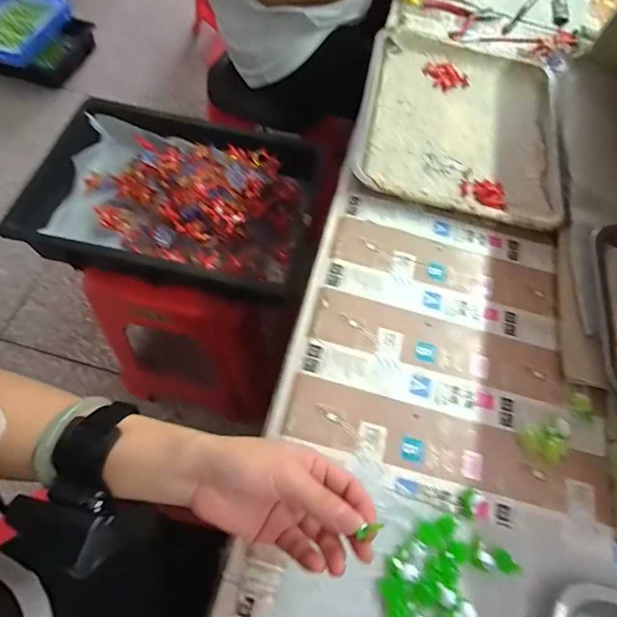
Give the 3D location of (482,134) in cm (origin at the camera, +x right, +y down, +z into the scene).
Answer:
(23.3, -23.4, 57.8)

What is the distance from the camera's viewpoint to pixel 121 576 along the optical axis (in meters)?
0.394

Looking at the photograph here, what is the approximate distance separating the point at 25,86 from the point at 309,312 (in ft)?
6.632

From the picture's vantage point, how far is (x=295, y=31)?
2.765 feet

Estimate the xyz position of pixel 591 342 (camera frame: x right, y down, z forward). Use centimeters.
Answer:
(28.3, 3.4, 43.0)

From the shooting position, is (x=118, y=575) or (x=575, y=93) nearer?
(x=118, y=575)

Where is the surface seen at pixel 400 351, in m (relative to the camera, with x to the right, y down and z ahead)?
(0.090, 0.042, 0.422)

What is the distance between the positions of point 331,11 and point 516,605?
964 millimetres

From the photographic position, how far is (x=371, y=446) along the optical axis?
1.247 feet

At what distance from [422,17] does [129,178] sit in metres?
0.558

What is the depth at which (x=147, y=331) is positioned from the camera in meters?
1.175

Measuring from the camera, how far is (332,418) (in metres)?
0.386

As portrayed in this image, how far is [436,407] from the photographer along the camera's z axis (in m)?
0.403

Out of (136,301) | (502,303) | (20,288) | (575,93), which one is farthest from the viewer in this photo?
(20,288)

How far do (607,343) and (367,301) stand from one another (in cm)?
23.7

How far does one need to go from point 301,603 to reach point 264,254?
20.69 inches

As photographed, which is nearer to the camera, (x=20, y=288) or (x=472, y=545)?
(x=472, y=545)

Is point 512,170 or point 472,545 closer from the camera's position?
point 472,545

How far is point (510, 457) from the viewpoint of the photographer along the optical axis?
39.0 centimetres

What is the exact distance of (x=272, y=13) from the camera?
0.822 m

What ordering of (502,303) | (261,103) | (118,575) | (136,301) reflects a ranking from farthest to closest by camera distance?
(261,103)
(136,301)
(502,303)
(118,575)

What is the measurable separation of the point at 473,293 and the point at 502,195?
13.9 cm
